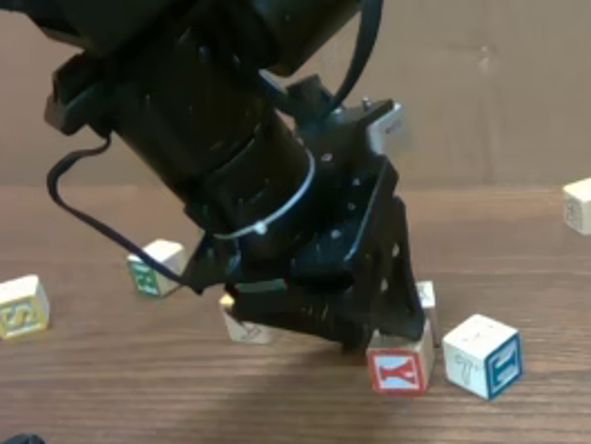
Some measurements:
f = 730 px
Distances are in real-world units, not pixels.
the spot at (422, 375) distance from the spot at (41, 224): 19 inches
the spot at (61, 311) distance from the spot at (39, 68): 14 inches
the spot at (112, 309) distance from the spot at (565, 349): 13 inches
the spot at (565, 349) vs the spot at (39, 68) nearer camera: The spot at (565, 349)
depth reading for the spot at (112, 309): 23 inches
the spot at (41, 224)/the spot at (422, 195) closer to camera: The spot at (422, 195)
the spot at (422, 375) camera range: 16 inches
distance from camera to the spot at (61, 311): 23 inches
